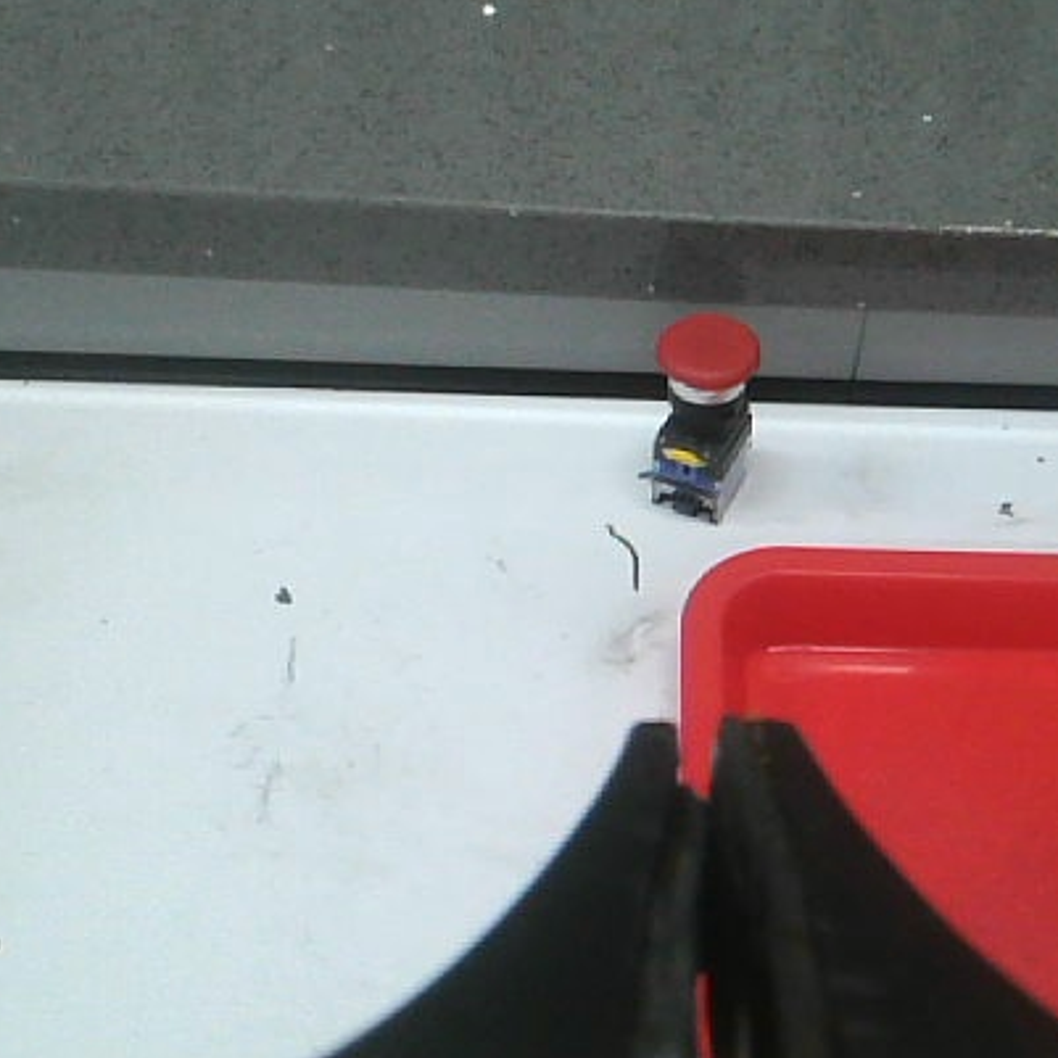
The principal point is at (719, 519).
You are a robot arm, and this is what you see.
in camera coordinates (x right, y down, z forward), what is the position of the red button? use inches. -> (-0.2, -2.4, 18.3)
